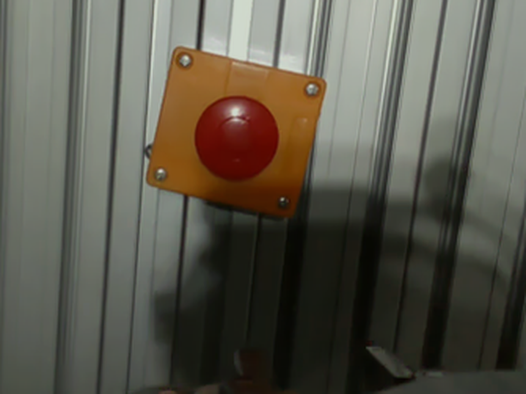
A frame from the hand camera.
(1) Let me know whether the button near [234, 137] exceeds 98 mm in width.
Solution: No.
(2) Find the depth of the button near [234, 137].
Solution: 334 mm.
